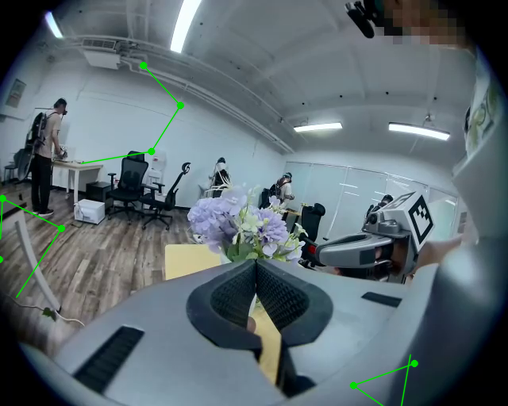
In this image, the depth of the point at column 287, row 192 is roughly 9.2 feet.
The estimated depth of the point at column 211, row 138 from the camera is 10.6 feet.
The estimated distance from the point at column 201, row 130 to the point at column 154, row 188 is 7.5 feet.
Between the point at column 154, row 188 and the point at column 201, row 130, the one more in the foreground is the point at column 154, row 188.
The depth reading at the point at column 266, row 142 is 15.0 feet.
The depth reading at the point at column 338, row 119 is 10.0 feet.
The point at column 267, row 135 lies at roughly 13.0 feet from the camera.
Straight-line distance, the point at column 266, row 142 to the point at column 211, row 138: 7.5 feet.
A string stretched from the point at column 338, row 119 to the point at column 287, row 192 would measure 10.4 feet.
